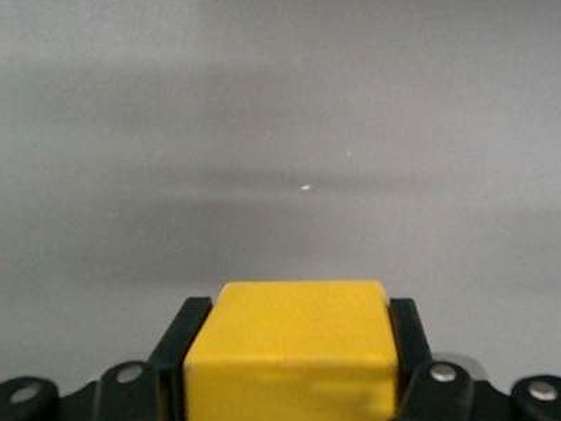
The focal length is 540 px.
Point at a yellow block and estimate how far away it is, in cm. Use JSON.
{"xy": [290, 364], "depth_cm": 11.3}
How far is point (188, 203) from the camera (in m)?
0.32
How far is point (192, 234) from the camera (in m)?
0.33
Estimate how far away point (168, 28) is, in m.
0.30
